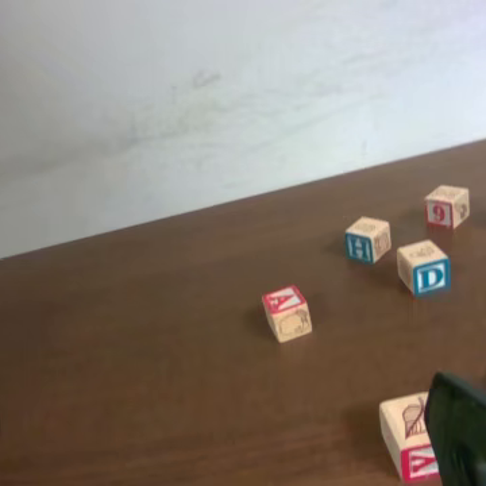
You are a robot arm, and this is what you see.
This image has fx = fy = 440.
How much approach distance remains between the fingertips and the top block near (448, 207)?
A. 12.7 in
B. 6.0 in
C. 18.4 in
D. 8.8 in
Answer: A. 12.7 in
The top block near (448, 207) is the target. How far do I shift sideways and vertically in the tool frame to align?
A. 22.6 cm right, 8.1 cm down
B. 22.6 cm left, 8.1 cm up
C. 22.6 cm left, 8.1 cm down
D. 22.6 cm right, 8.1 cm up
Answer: A. 22.6 cm right, 8.1 cm down
